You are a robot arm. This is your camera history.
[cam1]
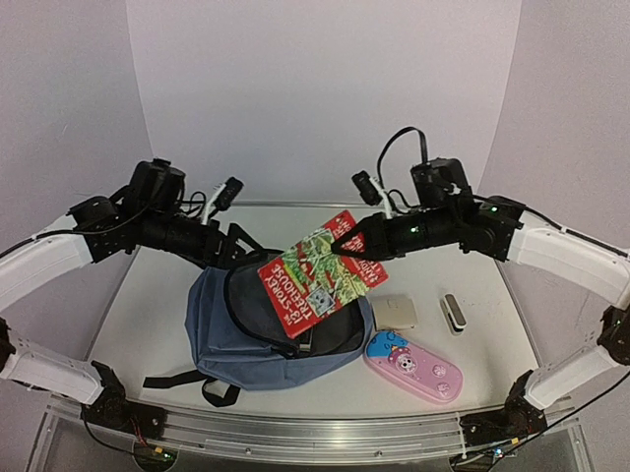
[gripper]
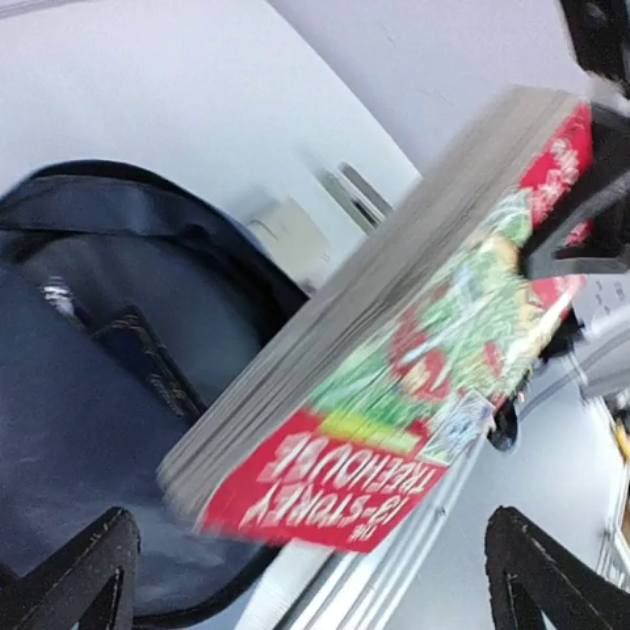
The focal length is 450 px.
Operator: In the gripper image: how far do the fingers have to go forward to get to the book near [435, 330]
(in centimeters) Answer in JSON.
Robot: {"answer_cm": 7.2}
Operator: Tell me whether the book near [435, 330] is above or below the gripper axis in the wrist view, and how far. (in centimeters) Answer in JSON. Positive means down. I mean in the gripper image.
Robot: {"down_cm": -1.4}
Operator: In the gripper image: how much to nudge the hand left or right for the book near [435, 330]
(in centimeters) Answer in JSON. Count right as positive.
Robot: {"right_cm": 4.0}
